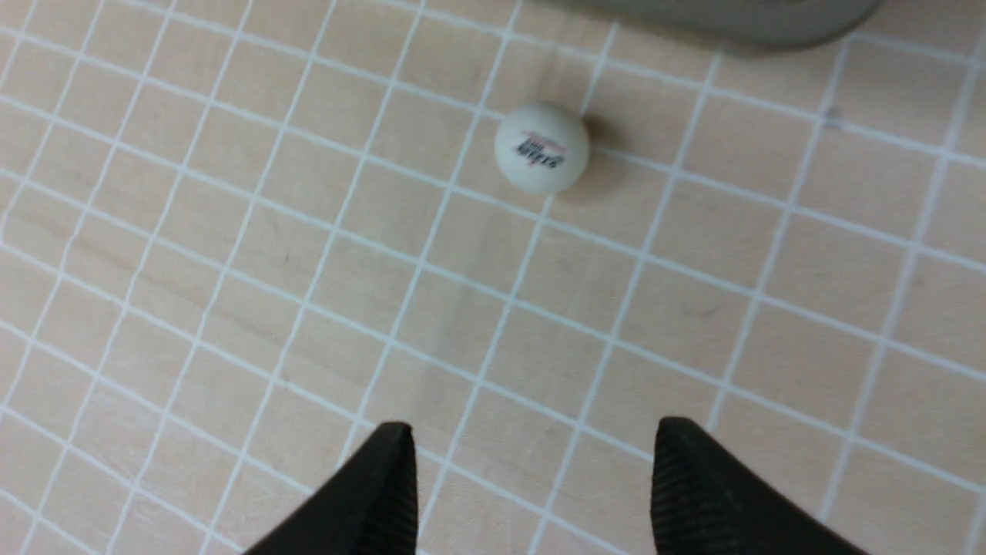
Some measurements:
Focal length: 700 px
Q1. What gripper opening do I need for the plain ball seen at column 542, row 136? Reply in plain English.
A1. Looks like 39 mm.

